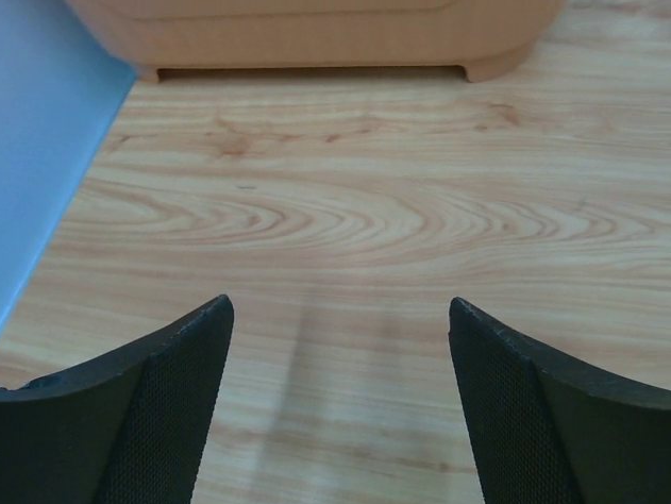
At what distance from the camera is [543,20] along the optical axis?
0.813 ft

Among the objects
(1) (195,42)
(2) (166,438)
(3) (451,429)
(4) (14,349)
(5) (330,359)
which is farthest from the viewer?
(1) (195,42)

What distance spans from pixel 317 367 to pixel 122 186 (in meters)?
0.193

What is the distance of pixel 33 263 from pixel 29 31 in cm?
17.4

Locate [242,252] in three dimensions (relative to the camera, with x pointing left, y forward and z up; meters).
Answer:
(0.055, 0.250, 0.000)

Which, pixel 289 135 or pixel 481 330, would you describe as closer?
pixel 481 330

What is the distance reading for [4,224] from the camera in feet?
0.947

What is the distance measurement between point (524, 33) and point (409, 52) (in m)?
0.071

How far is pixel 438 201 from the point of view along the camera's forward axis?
0.245 metres

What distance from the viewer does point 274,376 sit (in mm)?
211

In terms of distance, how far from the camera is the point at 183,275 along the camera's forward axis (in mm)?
249

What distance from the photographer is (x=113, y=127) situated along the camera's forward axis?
323 millimetres

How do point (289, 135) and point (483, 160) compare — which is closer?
point (483, 160)

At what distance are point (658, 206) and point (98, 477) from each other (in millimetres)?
271

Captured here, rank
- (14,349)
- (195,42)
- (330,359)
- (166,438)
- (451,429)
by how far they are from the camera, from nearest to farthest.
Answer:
1. (166,438)
2. (451,429)
3. (330,359)
4. (14,349)
5. (195,42)

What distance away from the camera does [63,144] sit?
323 mm

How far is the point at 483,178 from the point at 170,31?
232mm

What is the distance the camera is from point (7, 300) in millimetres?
271

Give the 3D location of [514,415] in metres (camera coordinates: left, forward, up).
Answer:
(-0.041, 0.093, -0.037)

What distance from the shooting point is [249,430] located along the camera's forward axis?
20.1 cm

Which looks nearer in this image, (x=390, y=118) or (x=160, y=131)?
(x=390, y=118)

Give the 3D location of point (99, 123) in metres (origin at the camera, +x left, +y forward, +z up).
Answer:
(0.192, 0.338, 0.104)

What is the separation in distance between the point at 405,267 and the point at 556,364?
0.461ft
